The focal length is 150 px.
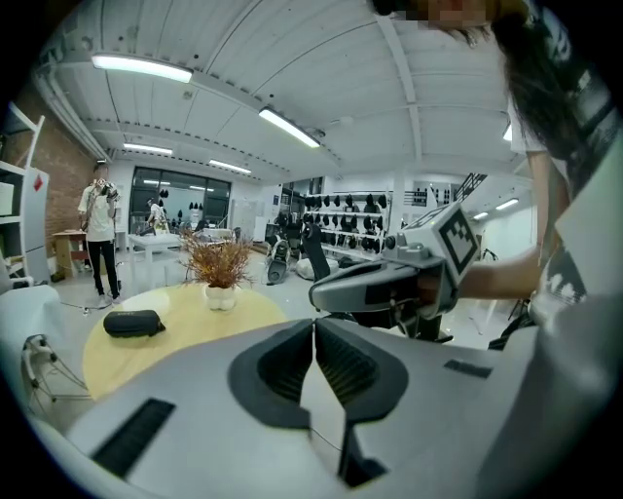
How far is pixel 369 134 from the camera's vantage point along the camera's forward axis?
2.21 m

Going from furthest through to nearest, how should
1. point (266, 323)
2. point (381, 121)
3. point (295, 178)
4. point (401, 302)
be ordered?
1. point (295, 178)
2. point (381, 121)
3. point (266, 323)
4. point (401, 302)

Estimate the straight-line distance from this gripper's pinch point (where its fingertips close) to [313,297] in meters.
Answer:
0.03

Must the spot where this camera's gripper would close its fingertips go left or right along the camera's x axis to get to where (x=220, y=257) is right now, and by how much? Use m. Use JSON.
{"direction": "left", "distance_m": 0.263}

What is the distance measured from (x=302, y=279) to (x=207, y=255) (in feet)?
9.59

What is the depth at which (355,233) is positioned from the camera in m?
2.84

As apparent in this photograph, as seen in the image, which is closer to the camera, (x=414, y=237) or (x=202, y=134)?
(x=414, y=237)

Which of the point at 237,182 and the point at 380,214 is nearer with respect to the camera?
the point at 380,214

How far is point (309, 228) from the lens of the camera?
145.6 cm

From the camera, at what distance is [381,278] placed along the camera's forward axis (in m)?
0.13

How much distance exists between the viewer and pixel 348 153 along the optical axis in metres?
3.02

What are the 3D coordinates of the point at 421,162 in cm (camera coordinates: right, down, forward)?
(224.6, -176.7, 239.1)

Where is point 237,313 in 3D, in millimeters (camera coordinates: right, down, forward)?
(-239, 209, 411)

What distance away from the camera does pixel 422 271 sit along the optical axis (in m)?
0.12

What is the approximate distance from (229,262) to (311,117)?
267.3 cm

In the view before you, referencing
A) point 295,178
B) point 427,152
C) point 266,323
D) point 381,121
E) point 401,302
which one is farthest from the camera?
point 295,178

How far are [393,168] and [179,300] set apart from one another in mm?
3879

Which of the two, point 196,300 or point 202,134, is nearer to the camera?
point 196,300

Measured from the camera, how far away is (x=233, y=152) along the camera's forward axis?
10.270ft

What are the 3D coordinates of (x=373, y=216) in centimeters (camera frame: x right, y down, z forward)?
(113.9, -57.3, 262.2)

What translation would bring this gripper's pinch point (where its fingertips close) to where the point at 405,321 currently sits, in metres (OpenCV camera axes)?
(0.098, 0.031, 0.031)

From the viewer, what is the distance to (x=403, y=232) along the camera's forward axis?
0.17m

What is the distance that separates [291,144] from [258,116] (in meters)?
1.05

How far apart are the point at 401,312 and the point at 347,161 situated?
4.06 m

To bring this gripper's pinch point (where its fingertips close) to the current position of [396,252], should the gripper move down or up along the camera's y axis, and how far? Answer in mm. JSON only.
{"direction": "up", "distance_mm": 46}

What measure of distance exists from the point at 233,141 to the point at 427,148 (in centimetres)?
417.0

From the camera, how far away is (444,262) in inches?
4.31
